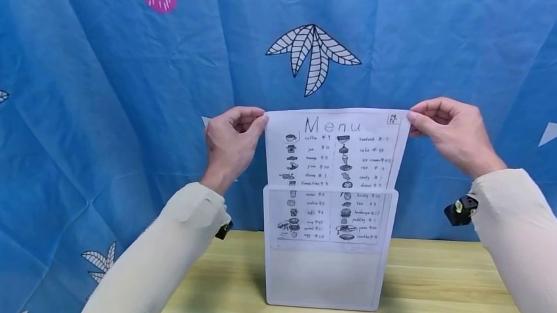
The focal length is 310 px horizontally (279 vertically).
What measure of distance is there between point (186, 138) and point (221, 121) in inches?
11.08

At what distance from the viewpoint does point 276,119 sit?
0.454 m

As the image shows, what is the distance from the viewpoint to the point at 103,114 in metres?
0.634

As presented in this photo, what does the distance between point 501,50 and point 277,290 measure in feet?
1.944

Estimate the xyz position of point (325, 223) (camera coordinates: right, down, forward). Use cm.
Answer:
(8.5, 13.3, 54.6)

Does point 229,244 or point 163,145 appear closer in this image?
point 163,145

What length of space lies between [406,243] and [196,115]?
617mm

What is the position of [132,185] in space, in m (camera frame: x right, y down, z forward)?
(-0.351, 0.078, 0.736)

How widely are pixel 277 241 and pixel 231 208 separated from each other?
215mm

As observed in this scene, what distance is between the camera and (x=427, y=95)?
0.533 m

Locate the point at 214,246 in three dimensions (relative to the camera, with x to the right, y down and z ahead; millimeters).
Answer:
(-165, 256, 768)

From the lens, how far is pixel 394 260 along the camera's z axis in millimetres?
738

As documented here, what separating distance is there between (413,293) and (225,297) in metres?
0.408

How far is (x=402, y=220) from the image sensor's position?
747 millimetres

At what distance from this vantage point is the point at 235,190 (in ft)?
2.324

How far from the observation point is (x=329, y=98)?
22.32 inches

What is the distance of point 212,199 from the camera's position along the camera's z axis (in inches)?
13.84

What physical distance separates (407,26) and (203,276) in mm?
668

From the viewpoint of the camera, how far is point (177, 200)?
35.4 cm
